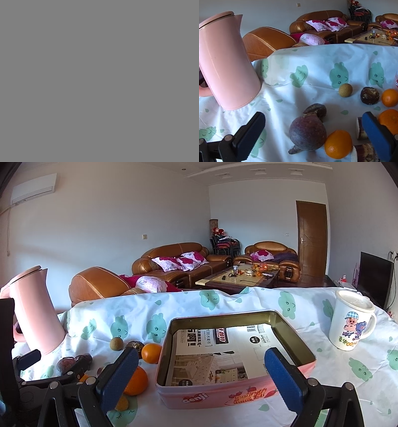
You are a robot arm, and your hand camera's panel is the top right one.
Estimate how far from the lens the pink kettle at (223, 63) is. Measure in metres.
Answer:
0.209
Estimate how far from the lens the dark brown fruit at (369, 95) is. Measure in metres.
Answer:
0.179
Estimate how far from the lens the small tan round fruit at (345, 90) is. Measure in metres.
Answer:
0.207
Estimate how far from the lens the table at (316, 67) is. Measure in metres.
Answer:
0.270
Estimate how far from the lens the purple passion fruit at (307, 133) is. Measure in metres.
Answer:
0.124
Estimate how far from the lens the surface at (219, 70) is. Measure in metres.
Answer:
0.208
